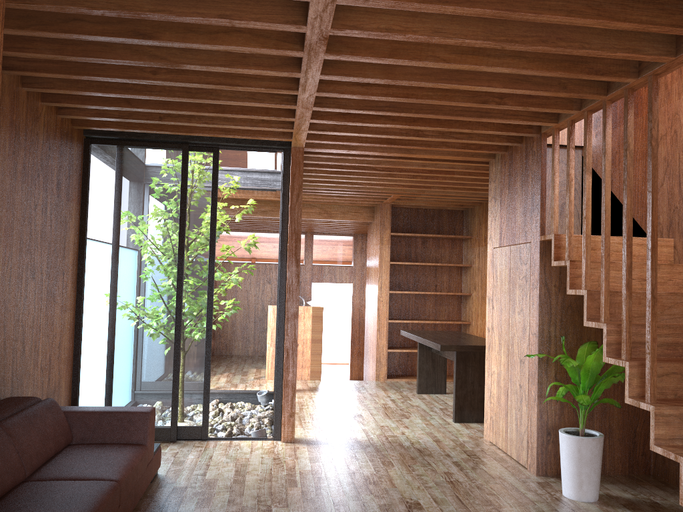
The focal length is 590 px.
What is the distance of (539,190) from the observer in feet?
13.2

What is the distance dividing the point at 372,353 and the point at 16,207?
5259 millimetres

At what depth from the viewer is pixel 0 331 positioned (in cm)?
320

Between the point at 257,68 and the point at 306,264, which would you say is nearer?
the point at 257,68

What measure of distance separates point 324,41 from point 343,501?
8.04 ft

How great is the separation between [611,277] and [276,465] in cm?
247

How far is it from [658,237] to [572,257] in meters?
0.83

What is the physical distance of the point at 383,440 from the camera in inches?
185

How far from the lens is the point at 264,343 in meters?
9.91

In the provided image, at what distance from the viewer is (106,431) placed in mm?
3319

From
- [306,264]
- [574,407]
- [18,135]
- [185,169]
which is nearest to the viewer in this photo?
[18,135]

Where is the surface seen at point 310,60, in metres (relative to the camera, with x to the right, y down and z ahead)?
(-0.19, -0.95, 2.82)

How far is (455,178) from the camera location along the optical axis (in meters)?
5.92

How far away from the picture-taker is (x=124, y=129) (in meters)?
4.25

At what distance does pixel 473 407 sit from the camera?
5.39 meters

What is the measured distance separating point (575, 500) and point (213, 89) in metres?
3.22

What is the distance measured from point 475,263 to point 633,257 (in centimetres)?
385

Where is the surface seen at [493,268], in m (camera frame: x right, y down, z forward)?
(1.16, 0.07, 4.79)

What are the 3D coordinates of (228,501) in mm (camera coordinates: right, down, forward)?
(-686, 1351, 3304)

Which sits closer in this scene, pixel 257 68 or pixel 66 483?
pixel 66 483

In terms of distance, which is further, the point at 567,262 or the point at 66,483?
the point at 567,262

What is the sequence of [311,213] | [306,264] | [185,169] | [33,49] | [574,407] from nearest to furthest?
[33,49]
[574,407]
[185,169]
[311,213]
[306,264]

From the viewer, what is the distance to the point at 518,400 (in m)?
4.22
